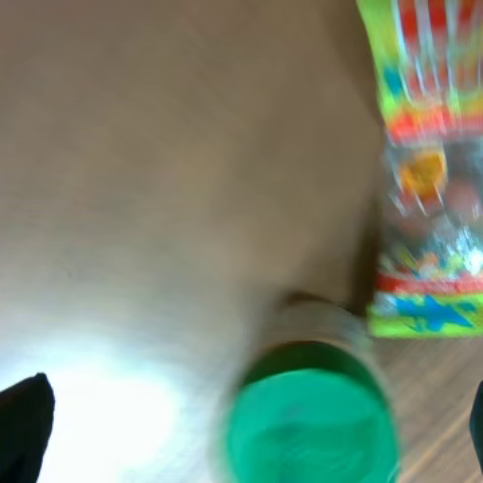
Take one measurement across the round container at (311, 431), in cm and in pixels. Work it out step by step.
Physical span ≈ 5.4 cm
Edge pixels: (236, 392), (384, 392)
Span in pixels = 384 - 236 = 148 px
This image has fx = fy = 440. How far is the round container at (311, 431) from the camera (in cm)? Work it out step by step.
Distance from the camera = focal length · physical span / span in pixels = 440 · 5.4 / 148 = 16.1 cm
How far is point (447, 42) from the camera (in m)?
0.184
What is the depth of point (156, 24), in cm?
22.8
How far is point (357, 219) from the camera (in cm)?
22.8
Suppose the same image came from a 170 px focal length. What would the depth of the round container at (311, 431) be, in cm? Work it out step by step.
Distance from the camera = focal length · physical span / span in pixels = 170 · 5.4 / 148 = 6.2 cm
